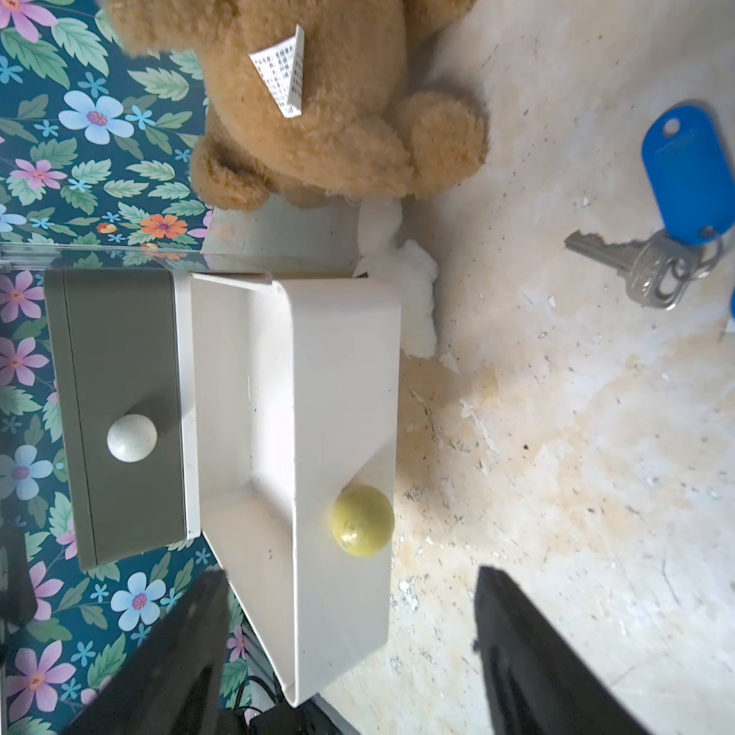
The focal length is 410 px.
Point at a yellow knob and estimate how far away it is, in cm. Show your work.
Position in the image: (360, 521)
Opposite edges: (332, 512), (393, 530)
Span in the image = √((393 - 332)² + (530 - 512)²) = 64 px
Real span ≈ 2.8 cm
Distance = focal length × real span / span in the image = 410 × 2.8 / 64 = 17.9 cm
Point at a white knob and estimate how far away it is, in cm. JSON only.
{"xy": [131, 439], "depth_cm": 26.7}
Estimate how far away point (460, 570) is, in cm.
27.0
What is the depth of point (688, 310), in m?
0.155
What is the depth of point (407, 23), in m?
0.222
